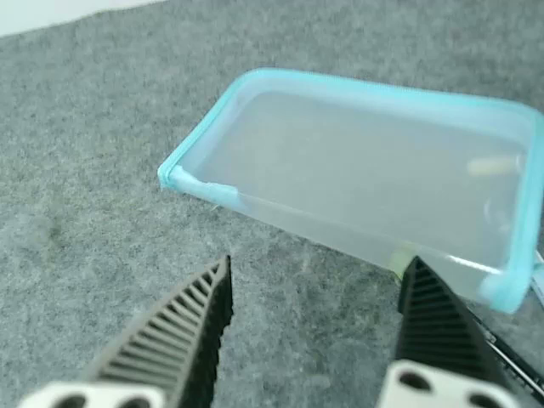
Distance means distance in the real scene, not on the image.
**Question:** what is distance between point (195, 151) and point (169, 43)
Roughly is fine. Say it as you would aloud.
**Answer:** Fourteen centimetres

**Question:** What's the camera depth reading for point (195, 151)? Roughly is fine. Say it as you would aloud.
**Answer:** Twenty-eight centimetres

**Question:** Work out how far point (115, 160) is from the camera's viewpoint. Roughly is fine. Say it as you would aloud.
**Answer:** Twenty-nine centimetres

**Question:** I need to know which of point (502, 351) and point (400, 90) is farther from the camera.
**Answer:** Point (400, 90)

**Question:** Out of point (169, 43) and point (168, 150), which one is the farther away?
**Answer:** Point (169, 43)

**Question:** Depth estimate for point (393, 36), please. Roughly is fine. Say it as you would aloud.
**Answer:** Thirty-three centimetres

